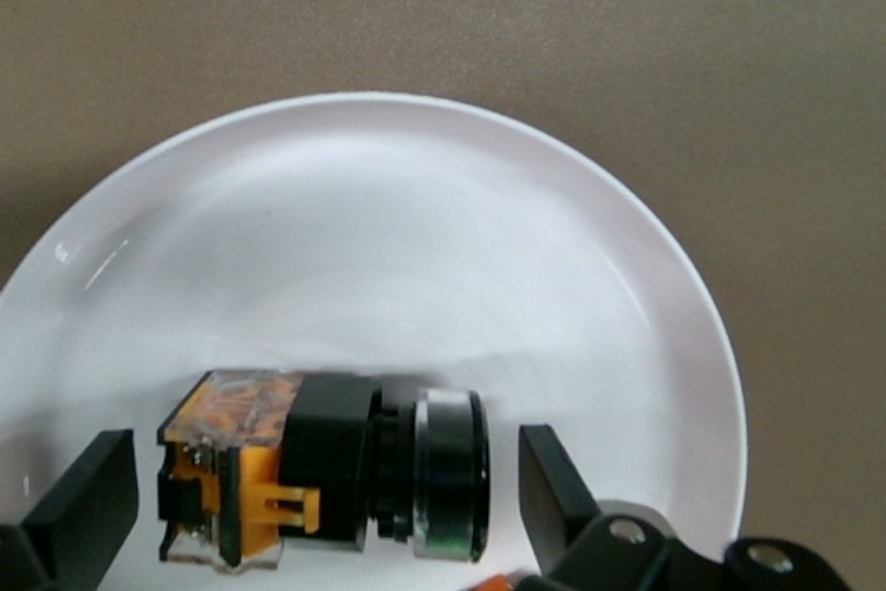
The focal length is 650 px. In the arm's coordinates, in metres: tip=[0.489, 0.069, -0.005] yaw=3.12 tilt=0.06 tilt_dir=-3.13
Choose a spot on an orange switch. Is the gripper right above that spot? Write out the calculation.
Orange switch: pixel (317, 467)
Going straight down, the gripper lands at: (326, 438)
Gap right in the picture ≈ -0.001 m
Gap up in the picture ≈ 0.011 m (measured parallel to the ground, though from here the point appears below the landing spot)
Picture right, in the arm's axes = (cos(yaw), sin(yaw)) = (cos(3.12), sin(3.12)) = (-1.000, 0.022)
Picture up, in the arm's axes = (-sin(yaw), cos(yaw)) = (-0.022, -1.000)
Move = gap right * picture right + gap up * picture up = -0.001 * (-1.000, 0.022) + 0.011 * (-0.022, -1.000) = (0.001, -0.011) m
Target = tip + move = (0.489, 0.069) + (0.001, -0.011) = (0.490, 0.058) m
Length of the move = sqrt(0.001^2 + (-0.011)^2) = 0.011 m
Lined up (within 0.02 m)? 0.011 < 0.02, so yes
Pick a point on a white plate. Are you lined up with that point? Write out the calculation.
White plate: pixel (331, 234)
Going straight down, the gripper lands at: (326, 438)
Gap right in the picture ≈ 0.002 m
Gap up in the picture ≈ 0.053 m
Picture right, in the arm's axes = (cos(yaw), sin(yaw)) = (cos(3.12), sin(3.12)) = (-1.000, 0.022)
Picture up, in the arm's axes = (-sin(yaw), cos(yaw)) = (-0.022, -1.000)
Move = gap right * picture right + gap up * picture up = 0.002 * (-1.000, 0.022) + 0.053 * (-0.022, -1.000) = (-0.003, -0.053) m
Target = tip + move = (0.489, 0.069) + (-0.003, -0.053) = (0.486, 0.016) m
Length of the move = sqrt((-0.003)^2 + (-0.053)^2) = 0.053 m
Lined up (within 0.02 m)? 0.053 >= 0.02, so no
